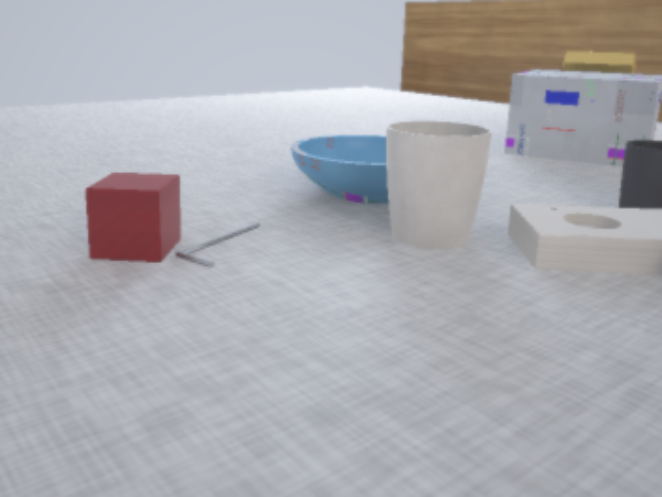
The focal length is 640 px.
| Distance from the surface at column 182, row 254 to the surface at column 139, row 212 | 3.0 centimeters |
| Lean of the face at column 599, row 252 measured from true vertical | 0° |
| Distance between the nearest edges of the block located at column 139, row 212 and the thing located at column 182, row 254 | 0.4 centimeters |
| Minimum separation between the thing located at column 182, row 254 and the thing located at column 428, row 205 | 7.5 centimeters |
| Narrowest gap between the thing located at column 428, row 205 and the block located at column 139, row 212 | 11.3 centimeters |
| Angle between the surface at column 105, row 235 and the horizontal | 90° |
